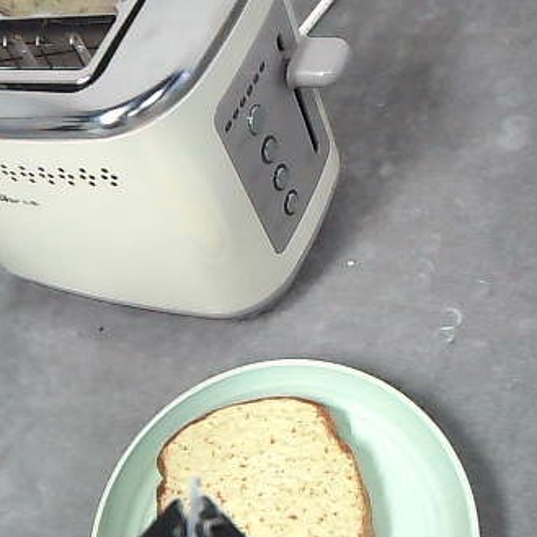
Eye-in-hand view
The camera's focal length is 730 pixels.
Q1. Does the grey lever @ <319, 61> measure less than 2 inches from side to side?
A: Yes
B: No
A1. A

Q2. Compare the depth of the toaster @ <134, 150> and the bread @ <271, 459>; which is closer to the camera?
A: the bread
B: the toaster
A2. B

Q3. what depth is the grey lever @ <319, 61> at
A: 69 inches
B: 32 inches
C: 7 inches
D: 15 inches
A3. D

